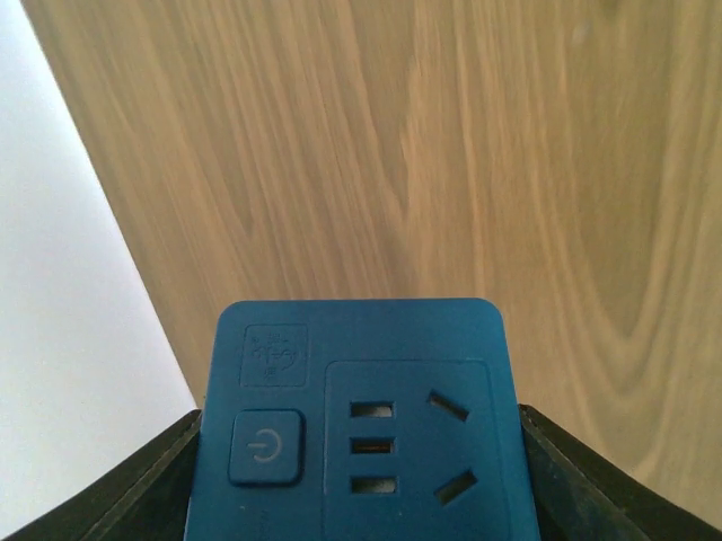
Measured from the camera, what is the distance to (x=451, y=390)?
3.25 inches

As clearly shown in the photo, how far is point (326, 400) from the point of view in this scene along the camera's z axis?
0.268 ft

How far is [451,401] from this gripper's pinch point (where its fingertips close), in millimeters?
24

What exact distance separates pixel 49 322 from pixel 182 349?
0.08 meters

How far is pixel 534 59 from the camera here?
128 millimetres

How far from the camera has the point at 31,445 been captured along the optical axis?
273 mm

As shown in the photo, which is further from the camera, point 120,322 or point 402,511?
point 120,322

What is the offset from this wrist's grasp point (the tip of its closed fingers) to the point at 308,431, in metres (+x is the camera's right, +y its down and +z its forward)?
(-0.010, -0.006, -0.016)

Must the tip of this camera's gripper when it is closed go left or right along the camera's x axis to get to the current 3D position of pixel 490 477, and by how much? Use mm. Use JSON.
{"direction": "right", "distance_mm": 22}

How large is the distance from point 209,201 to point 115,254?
12.4 centimetres

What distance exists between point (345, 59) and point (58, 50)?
0.641ft

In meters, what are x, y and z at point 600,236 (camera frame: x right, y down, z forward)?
(0.076, -0.012, 0.138)

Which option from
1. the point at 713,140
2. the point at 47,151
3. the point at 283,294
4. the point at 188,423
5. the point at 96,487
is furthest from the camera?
the point at 47,151

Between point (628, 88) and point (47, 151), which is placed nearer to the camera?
point (628, 88)

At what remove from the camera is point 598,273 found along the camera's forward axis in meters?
0.14

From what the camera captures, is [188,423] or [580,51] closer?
[188,423]

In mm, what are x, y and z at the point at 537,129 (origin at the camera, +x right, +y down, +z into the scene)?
(55, -45, 135)

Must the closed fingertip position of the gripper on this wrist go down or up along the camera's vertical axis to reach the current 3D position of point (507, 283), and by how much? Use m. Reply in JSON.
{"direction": "up", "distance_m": 0.031}

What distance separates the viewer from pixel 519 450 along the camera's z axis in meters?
0.08

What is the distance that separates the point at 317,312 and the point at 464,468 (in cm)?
4.0

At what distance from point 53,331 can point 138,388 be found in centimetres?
7.5

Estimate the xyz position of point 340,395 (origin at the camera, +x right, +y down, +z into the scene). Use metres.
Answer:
(-0.004, 0.022, 0.082)

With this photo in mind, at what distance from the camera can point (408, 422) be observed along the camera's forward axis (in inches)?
3.14

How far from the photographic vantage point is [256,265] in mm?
235

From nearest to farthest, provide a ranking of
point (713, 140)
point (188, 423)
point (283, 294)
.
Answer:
point (188, 423)
point (713, 140)
point (283, 294)

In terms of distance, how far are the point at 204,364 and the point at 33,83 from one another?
0.680ft

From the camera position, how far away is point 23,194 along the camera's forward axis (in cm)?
26.9
